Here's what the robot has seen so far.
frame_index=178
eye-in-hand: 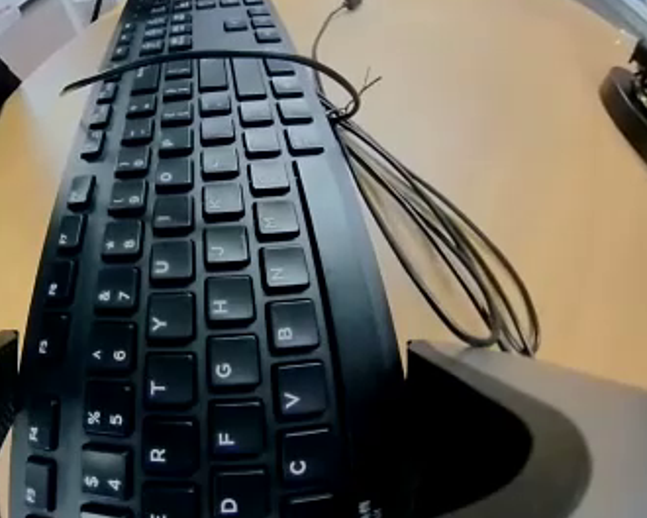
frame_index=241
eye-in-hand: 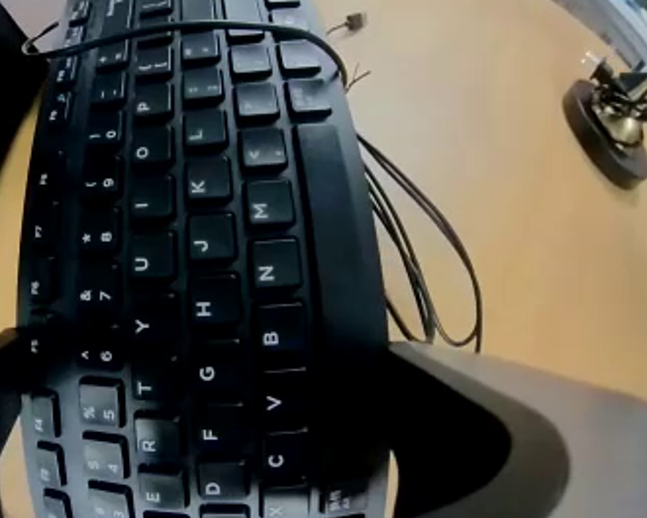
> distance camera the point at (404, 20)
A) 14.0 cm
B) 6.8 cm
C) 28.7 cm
C)
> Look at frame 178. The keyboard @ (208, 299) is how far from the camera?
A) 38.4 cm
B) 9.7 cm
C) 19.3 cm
B)
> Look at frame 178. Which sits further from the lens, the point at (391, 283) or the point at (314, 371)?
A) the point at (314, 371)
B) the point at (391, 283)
B)
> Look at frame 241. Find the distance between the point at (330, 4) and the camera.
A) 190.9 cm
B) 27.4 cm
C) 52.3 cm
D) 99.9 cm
B)
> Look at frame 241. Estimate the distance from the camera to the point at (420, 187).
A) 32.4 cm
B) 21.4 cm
B)
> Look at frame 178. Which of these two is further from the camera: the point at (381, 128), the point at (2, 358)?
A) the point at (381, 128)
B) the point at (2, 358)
A)
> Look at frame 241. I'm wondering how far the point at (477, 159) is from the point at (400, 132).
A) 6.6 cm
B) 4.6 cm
A)
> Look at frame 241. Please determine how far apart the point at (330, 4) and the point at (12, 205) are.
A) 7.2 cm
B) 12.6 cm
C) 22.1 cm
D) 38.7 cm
D)
